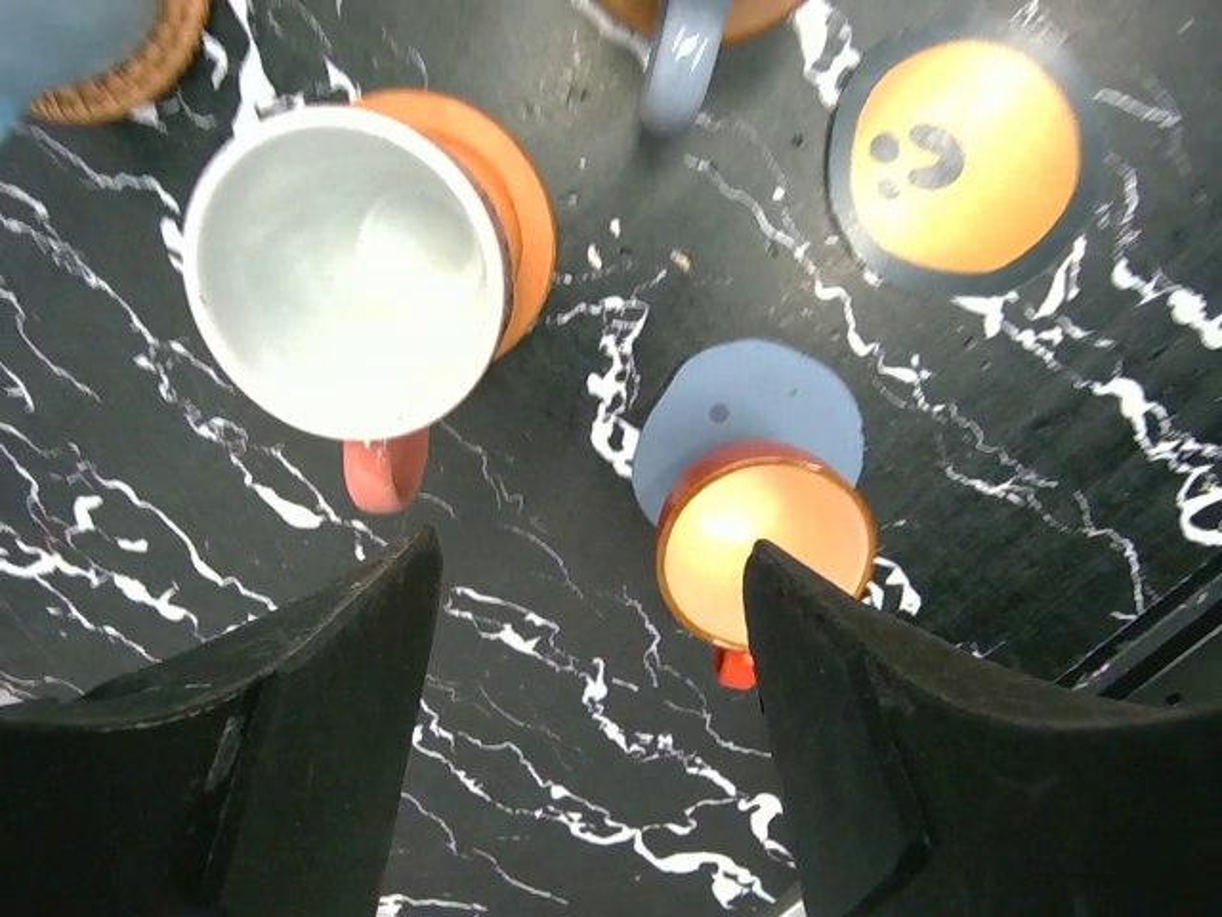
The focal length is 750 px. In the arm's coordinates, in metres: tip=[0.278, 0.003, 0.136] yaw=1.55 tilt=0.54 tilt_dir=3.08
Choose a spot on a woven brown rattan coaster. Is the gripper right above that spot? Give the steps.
Woven brown rattan coaster: pixel (138, 81)
Where the gripper would land: (586, 403)
Gap right in the picture ≈ -0.134 m
Gap up in the picture ≈ 0.102 m
Picture right, in the arm's axes = (cos(yaw), sin(yaw)) = (cos(1.55), sin(1.55)) = (0.021, 1.000)
Picture up, in the arm's axes = (-sin(yaw), cos(yaw)) = (-1.000, 0.021)
Move = gap right × picture right + gap up × picture up = -0.134 × (0.021, 1.000) + 0.102 × (-1.000, 0.021) = (-0.105, -0.132) m
Target = tip + move = (0.278, 0.003) + (-0.105, -0.132) = (0.173, -0.129) m
Distance to move = √((-0.105)² + (-0.132)²) = 0.169 m
Lined up (within 0.02 m)? 0.169 ≥ 0.02, so no
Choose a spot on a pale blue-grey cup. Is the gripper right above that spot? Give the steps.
Pale blue-grey cup: pixel (684, 48)
Where the gripper would land: (586, 403)
Gap right in the picture ≈ 0.021 m
Gap up in the picture ≈ 0.098 m
Picture right, in the arm's axes = (cos(yaw), sin(yaw)) = (cos(1.55), sin(1.55)) = (0.021, 1.000)
Picture up, in the arm's axes = (-sin(yaw), cos(yaw)) = (-1.000, 0.021)
Move = gap right × picture right + gap up × picture up = 0.021 × (0.021, 1.000) + 0.098 × (-1.000, 0.021) = (-0.098, 0.023) m
Target = tip + move = (0.278, 0.003) + (-0.098, 0.023) = (0.180, 0.026) m
Distance to move = √((-0.098)² + 0.023²) = 0.101 m
Lined up (within 0.02 m)? 0.101 ≥ 0.02, so no
